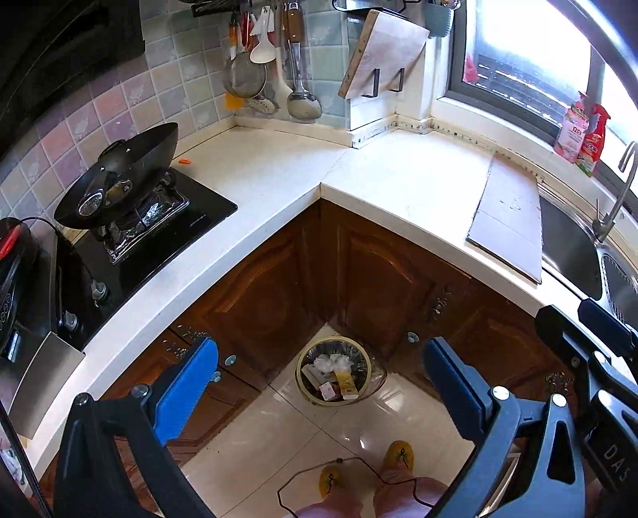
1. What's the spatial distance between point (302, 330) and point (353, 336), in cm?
21.7 cm
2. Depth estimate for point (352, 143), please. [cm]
57.1 cm
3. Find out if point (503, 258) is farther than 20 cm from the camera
yes
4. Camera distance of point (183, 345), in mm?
396 mm
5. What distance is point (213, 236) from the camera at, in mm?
393 mm
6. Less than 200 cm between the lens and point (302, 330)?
yes
